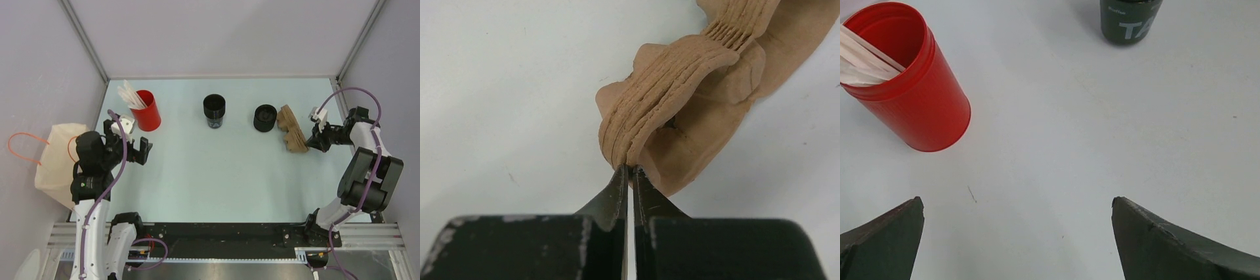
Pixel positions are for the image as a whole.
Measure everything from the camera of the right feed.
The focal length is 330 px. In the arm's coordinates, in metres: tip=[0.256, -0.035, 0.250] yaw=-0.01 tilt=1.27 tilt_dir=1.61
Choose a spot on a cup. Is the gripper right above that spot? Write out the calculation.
Cup: pixel (1135, 7)
Spot straight below the gripper: (1053, 261)
Error right in the picture ≈ 0.113 m
Error up in the picture ≈ 0.271 m
Picture right, in the arm's axes = (cos(yaw), sin(yaw)) = (cos(-0.01), sin(-0.01)) = (1.000, -0.010)
Picture up, in the arm's axes = (-sin(yaw), cos(yaw)) = (0.010, 1.000)
Move = error right × picture right + error up × picture up = 0.113 × (1.000, -0.010) + 0.271 × (0.010, 1.000) = (0.116, 0.270) m
Target = tip + move = (0.256, -0.035) + (0.116, 0.270) = (0.372, 0.235) m
Length of the move = √(0.116² + 0.270²) = 0.294 m
Lined up (within 0.02 m)? 0.294 ≥ 0.02, so no
